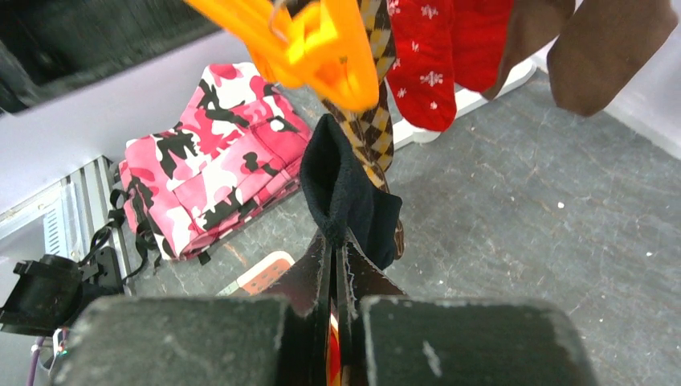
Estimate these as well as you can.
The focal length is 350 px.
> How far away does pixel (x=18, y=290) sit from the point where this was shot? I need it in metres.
Roughly 0.369 m.
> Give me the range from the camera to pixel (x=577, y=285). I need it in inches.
Roughly 15.2 in.
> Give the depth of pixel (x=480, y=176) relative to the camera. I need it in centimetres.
Roughly 47.5 cm.
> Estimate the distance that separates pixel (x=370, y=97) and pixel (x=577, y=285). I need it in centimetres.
Roughly 41.2 cm.
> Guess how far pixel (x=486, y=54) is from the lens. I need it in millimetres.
Roughly 382 mm.
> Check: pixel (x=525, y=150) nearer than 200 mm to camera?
Nope.
